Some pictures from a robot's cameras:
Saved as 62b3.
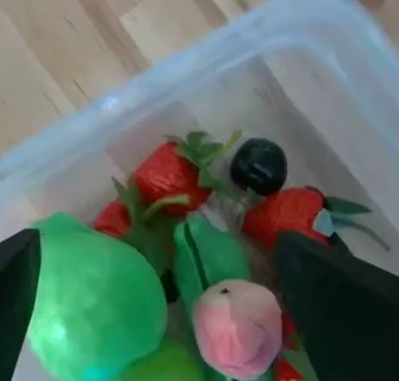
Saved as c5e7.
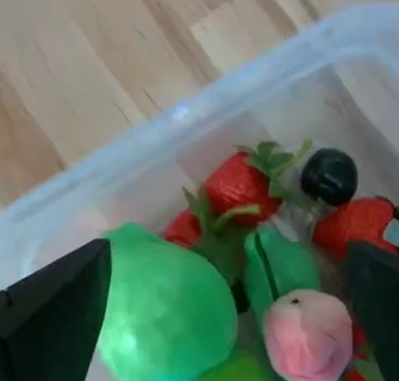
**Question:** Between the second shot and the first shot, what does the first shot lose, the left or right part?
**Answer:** Left.

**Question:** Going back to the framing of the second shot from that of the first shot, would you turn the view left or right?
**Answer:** Left.

